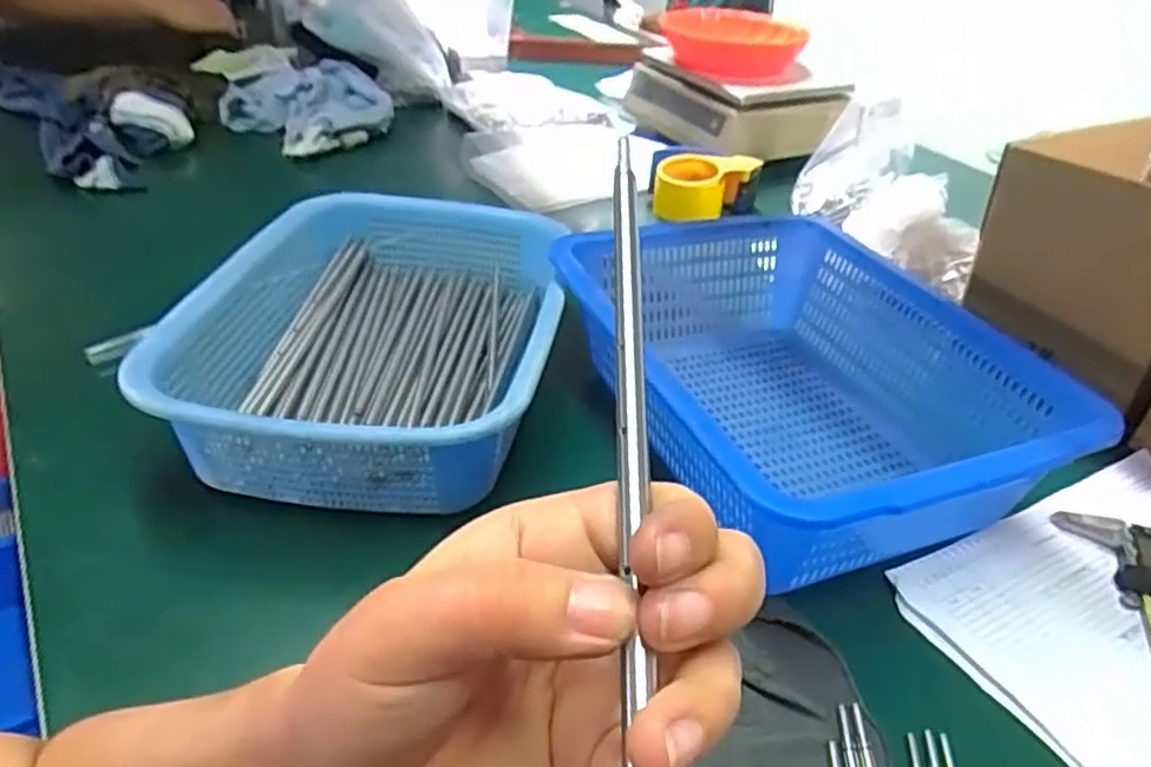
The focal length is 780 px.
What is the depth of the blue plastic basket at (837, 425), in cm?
59.6
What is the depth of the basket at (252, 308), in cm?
59.3
